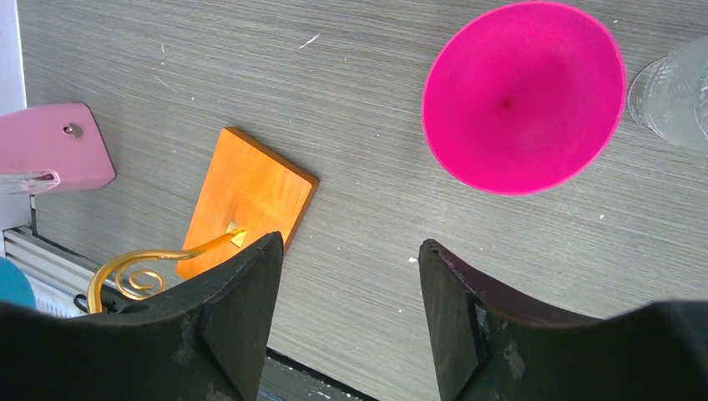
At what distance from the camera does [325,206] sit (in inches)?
15.42

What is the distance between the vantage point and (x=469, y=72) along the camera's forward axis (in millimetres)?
198

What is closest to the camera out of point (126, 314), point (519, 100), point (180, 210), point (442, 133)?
point (126, 314)

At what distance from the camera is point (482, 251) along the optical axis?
0.346m

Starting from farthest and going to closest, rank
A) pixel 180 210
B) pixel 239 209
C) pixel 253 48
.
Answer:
pixel 180 210 > pixel 239 209 > pixel 253 48

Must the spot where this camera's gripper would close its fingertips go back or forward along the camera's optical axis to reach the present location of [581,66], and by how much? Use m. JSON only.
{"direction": "forward", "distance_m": 0.021}

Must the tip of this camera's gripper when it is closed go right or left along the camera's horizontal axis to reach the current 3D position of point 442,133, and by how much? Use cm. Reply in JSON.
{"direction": "right", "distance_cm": 4.8}

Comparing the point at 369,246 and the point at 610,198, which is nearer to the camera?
the point at 610,198

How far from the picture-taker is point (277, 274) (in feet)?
0.461

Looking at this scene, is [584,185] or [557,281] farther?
[557,281]

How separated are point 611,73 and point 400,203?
22.9cm

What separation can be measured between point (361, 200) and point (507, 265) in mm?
154

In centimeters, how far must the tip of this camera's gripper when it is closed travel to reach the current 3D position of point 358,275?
25.8

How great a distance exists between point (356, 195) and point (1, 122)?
1.323 ft

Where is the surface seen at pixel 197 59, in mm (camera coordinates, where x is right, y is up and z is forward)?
(-177, 158, 400)

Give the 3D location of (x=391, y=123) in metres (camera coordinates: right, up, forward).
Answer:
(0.033, 0.075, 0.345)

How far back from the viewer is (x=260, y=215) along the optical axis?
400mm

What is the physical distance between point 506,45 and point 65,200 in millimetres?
629

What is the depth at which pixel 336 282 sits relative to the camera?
0.411m

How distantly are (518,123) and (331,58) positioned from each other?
0.627 ft

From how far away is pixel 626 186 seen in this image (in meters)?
0.293

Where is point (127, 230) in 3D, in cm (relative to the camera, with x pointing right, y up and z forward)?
(-32.4, -4.0, 50.8)

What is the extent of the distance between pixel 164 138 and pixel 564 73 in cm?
43.1

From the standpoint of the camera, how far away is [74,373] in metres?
0.044

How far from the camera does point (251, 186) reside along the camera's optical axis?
1.293ft

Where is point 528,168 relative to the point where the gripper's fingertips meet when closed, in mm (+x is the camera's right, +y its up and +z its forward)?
(91, 34, 33)

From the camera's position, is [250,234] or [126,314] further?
[250,234]
